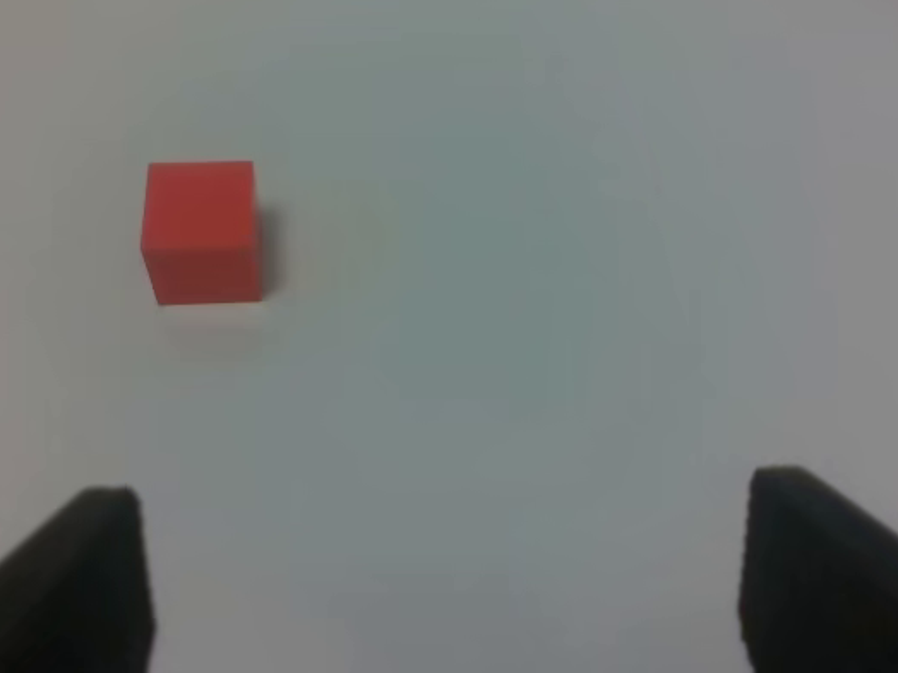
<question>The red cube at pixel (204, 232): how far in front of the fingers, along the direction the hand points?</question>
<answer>25.8 cm</answer>
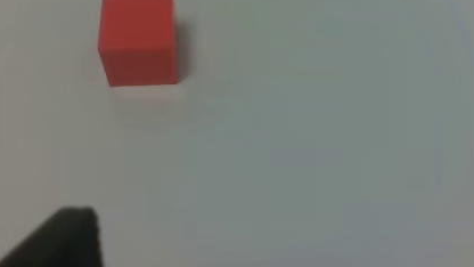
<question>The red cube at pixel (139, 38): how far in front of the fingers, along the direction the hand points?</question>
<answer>25.8 cm</answer>
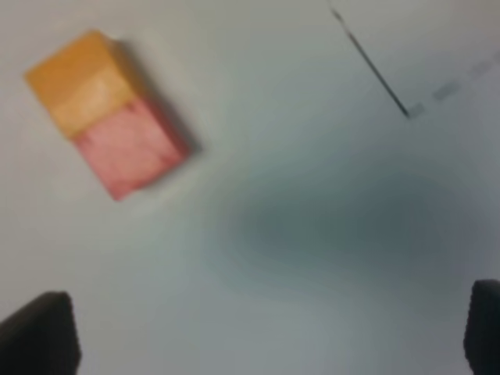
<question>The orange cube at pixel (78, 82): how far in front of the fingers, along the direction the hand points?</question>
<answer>13.4 cm</answer>
